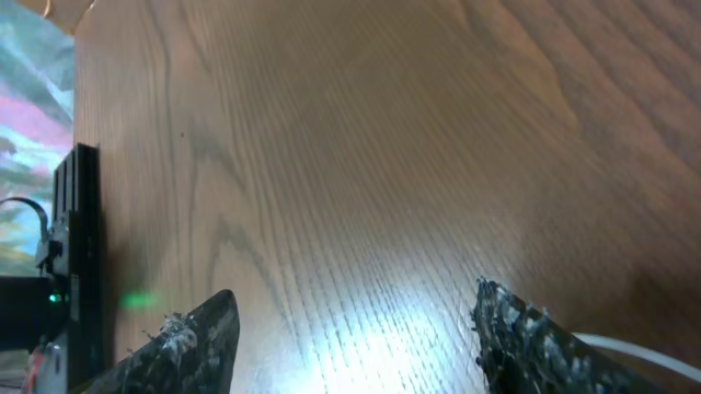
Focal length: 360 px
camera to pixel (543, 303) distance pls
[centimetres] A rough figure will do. 15 cm
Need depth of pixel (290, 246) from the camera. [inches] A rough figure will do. 9 in
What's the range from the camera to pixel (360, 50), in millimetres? 240 mm
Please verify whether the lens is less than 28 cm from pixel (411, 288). Yes
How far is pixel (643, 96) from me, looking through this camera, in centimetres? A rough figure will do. 15 cm
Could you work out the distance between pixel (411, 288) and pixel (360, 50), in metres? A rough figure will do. 0.16 m
